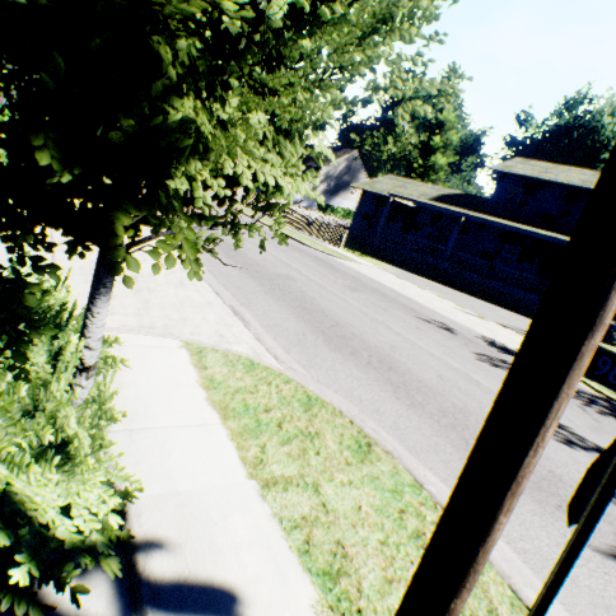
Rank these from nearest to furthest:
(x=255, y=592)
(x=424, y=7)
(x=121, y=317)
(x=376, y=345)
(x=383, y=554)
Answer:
(x=424, y=7)
(x=255, y=592)
(x=383, y=554)
(x=121, y=317)
(x=376, y=345)

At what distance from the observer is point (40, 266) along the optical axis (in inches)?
79.2

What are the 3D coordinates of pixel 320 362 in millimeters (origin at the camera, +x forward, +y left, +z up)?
(7212, -180, -915)

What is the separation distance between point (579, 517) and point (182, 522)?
2531mm

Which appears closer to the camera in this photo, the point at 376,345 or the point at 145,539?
the point at 145,539

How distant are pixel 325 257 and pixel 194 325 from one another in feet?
45.0

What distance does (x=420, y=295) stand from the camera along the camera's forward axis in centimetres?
1753

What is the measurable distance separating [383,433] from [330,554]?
8.10 feet

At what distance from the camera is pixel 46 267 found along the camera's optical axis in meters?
2.02

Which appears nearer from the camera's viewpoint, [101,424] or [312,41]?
[312,41]

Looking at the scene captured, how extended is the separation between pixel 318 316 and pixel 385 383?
3.03m

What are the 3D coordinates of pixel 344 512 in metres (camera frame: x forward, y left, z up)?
(3.87, -0.31, -1.82)

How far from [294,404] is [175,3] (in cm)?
469

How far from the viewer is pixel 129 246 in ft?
9.17

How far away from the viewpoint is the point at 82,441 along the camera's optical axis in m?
2.72

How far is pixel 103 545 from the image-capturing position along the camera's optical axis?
7.96 feet

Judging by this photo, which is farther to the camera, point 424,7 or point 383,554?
point 383,554

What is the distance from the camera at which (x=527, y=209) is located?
28371 mm

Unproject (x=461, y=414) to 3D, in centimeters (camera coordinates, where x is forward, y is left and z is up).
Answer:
(719, -252, -174)

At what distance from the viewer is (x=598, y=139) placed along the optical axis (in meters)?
60.5

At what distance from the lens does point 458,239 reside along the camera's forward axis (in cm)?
3092

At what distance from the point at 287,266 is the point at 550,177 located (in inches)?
855

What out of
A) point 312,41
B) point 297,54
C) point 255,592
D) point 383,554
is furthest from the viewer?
point 383,554
